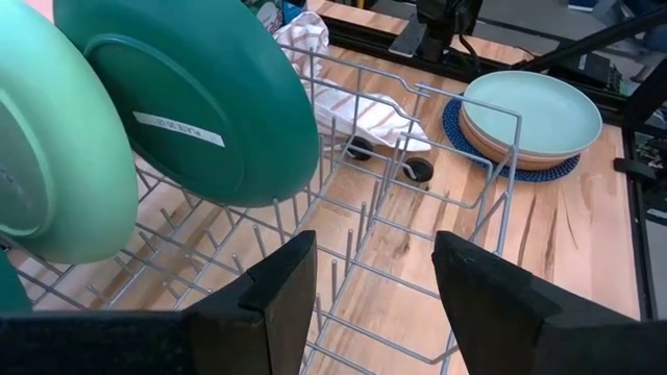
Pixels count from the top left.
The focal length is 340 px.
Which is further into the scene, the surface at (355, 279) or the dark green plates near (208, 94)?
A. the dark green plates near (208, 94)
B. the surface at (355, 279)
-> B. the surface at (355, 279)
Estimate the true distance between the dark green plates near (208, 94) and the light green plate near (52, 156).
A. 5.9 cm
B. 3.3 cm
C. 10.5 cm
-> C. 10.5 cm
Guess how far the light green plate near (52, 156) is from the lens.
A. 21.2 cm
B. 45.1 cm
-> A. 21.2 cm
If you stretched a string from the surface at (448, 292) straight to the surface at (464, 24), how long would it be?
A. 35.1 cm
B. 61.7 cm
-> B. 61.7 cm
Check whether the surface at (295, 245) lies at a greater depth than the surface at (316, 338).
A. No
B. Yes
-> A. No
